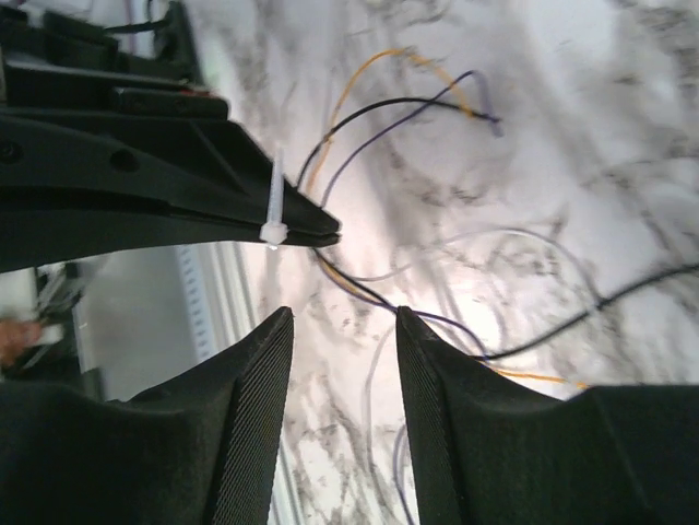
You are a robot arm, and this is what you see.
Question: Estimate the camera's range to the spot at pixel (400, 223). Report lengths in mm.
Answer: Approximately 254 mm.

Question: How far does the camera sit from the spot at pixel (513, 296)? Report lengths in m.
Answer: 0.209 m or so.

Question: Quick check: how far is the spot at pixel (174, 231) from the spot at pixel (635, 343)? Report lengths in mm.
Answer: My estimate is 189 mm.

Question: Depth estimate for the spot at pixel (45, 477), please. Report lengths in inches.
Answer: I'd estimate 1.3 in.

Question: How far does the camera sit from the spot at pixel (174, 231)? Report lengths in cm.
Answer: Its depth is about 16.2 cm.

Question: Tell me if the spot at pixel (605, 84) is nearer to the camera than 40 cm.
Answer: yes

